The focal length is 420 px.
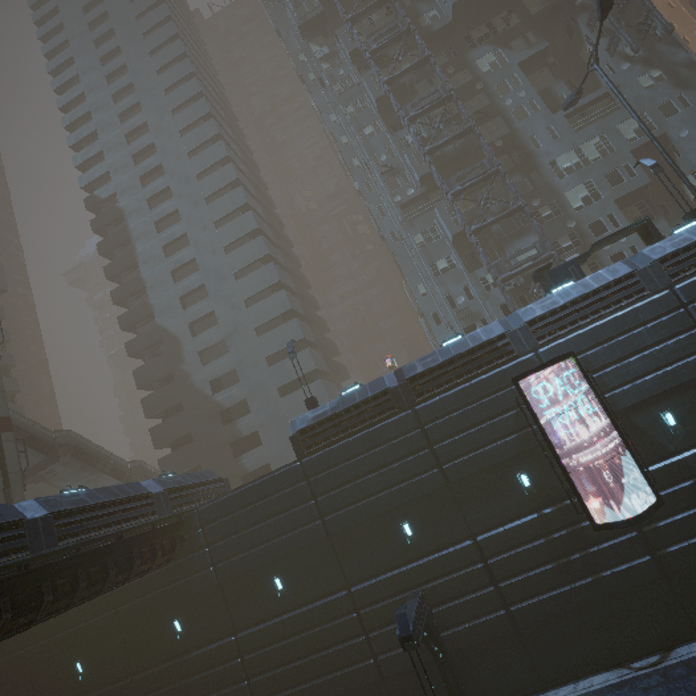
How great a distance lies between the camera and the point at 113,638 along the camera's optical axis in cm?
2161

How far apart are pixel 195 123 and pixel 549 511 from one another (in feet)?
157

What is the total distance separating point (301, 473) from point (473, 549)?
830 cm

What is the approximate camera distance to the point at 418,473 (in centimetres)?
1890

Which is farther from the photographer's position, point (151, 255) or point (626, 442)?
point (151, 255)

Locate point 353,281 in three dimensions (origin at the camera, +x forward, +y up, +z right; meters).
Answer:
(71.92, 11.22, 0.93)

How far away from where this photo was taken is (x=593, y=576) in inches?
648

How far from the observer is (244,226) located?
4070 cm

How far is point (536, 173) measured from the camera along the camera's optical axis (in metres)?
34.2

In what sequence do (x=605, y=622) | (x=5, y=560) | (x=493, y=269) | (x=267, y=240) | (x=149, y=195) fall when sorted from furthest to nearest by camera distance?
(x=149, y=195) > (x=267, y=240) > (x=493, y=269) > (x=605, y=622) > (x=5, y=560)

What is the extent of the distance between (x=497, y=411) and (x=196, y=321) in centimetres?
3098

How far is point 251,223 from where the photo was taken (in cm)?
4053

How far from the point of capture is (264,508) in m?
20.5

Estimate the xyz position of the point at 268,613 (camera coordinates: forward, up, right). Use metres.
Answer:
(19.75, -12.29, -3.68)

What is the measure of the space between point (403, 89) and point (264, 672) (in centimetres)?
4317

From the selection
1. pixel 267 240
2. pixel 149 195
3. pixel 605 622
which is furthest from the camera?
pixel 149 195

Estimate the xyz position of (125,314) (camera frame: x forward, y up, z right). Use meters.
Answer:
(42.62, 3.28, -22.11)

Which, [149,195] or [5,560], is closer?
[5,560]

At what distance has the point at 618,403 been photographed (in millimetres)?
17213

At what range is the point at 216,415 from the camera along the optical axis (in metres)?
38.1

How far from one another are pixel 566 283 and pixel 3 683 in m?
35.8

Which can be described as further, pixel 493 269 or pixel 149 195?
pixel 149 195

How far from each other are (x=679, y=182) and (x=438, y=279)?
20.5 meters
